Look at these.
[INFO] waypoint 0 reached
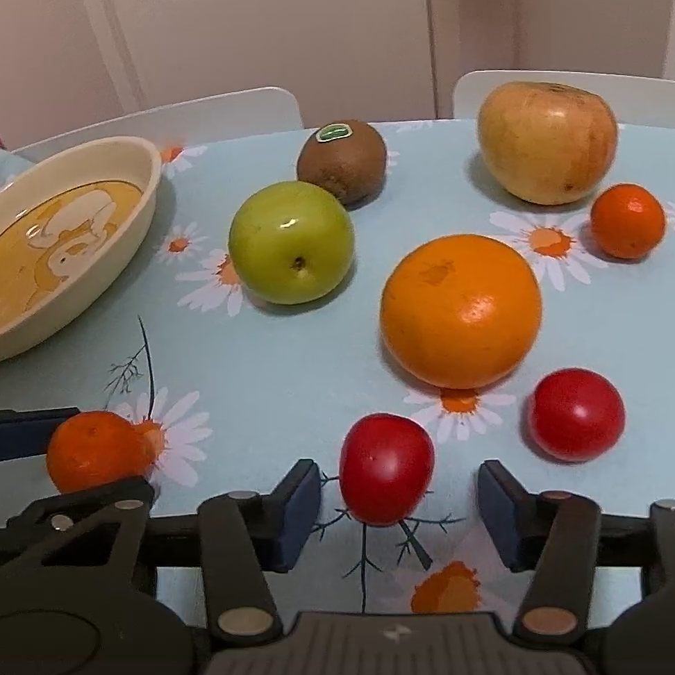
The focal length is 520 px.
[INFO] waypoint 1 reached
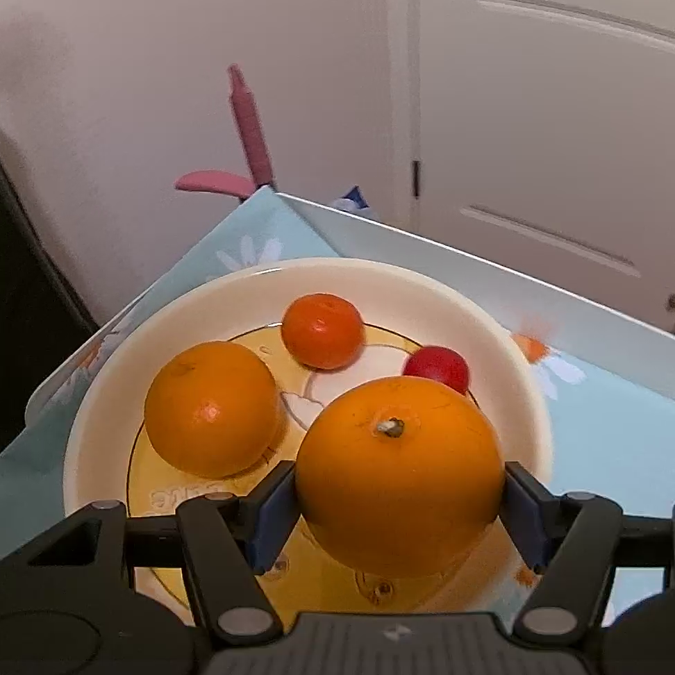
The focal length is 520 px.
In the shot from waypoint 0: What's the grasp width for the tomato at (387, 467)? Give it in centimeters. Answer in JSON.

{"value_cm": 3.0}

